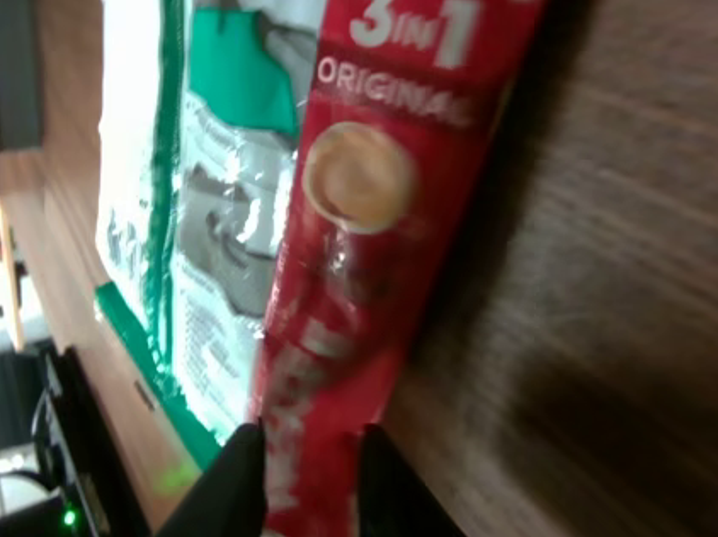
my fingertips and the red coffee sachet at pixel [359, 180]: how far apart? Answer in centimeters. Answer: 4.7
